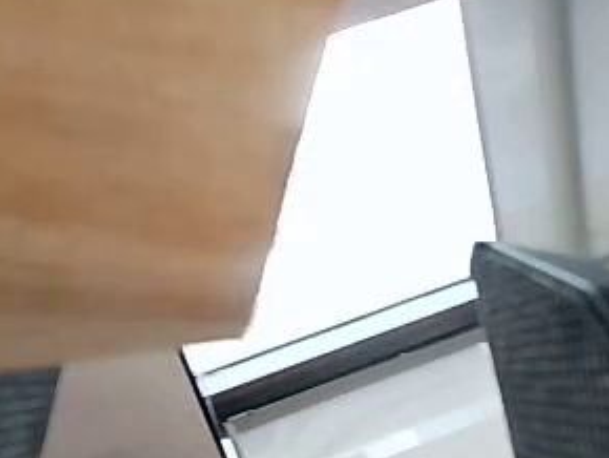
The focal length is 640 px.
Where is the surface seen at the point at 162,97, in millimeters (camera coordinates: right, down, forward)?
(-13, -12, 59)

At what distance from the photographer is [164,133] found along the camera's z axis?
0.060 metres

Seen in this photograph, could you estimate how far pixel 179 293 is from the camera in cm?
6.6

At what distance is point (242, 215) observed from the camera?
6.6cm

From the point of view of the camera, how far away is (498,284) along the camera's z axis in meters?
0.094

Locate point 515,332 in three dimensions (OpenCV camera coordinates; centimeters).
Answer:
(2.8, 1.4, 8.8)

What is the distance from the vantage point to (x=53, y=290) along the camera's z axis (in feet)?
0.201

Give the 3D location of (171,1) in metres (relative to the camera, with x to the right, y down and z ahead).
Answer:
(-0.012, -0.020, 0.056)

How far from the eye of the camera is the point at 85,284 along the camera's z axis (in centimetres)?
6.2

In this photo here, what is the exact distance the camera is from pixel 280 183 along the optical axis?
0.066 metres

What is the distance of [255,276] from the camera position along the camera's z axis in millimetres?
69

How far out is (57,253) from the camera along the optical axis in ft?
0.198

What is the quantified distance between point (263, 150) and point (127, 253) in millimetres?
17

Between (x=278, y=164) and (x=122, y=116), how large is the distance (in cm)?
1.6
